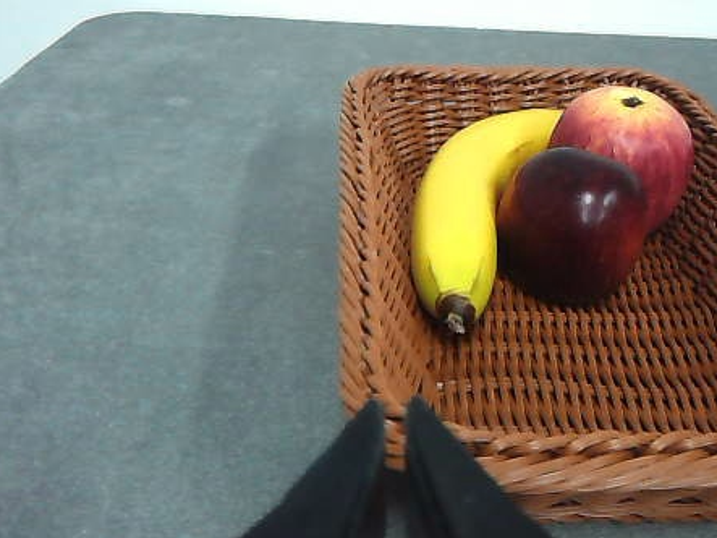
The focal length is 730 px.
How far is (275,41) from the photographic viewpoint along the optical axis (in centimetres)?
65.0

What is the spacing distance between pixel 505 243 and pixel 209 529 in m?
0.166

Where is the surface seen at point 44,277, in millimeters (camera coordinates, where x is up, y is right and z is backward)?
(-4, -146, -351)

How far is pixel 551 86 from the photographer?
0.417 metres

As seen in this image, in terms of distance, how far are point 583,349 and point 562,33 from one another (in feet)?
1.582

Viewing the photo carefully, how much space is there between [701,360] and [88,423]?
240mm

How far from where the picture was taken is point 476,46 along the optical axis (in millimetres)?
654

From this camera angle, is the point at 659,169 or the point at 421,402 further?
the point at 659,169

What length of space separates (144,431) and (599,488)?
0.165m

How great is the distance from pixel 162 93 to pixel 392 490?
1.280 ft

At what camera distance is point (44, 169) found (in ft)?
1.445

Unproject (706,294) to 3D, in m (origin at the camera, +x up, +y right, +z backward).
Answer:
(-0.011, 0.157, -0.325)

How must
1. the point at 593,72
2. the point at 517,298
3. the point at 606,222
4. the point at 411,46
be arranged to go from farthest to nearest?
the point at 411,46 > the point at 593,72 > the point at 517,298 > the point at 606,222

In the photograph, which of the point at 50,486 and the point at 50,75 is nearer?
the point at 50,486

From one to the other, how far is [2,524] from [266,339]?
116 millimetres

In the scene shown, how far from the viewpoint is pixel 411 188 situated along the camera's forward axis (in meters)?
0.411

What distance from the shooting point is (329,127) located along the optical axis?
0.499 m

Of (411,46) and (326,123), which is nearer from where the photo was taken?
(326,123)

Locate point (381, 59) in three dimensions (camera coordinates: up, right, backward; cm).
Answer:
(17.9, 1.9, -62.1)

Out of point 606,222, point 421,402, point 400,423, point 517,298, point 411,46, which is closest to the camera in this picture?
point 421,402

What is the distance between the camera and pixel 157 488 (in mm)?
255

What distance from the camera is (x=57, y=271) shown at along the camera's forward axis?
14.03 inches

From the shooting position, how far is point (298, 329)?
0.324 m
